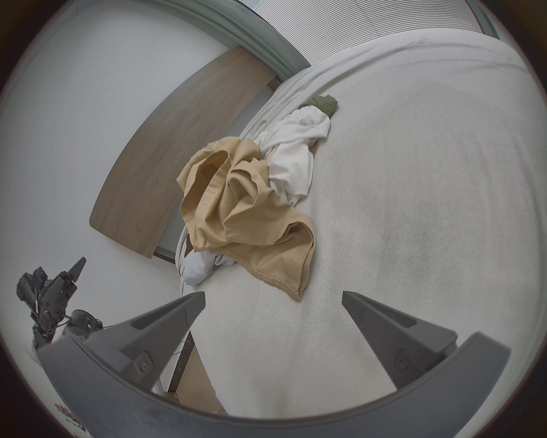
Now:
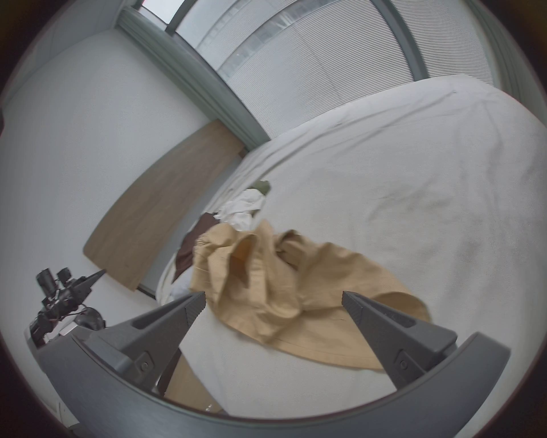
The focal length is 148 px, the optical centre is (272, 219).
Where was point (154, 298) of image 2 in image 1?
[174, 263]
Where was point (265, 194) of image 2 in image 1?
[330, 115]
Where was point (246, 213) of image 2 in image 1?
[300, 143]
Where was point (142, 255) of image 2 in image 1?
[156, 214]
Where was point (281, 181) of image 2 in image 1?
[355, 98]
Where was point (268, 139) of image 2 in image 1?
[309, 65]
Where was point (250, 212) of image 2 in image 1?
[308, 142]
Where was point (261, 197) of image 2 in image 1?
[326, 119]
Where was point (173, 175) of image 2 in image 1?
[186, 113]
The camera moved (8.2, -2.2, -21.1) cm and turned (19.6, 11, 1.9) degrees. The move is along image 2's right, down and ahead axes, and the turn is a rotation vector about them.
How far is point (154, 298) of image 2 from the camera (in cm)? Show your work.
Same point in image 1: (174, 263)
Lens distortion: too large to triangulate
Estimated depth ~ 65.8 cm
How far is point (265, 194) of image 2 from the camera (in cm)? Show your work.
Same point in image 1: (330, 115)
Lens distortion: too large to triangulate
Estimated depth ~ 54.4 cm
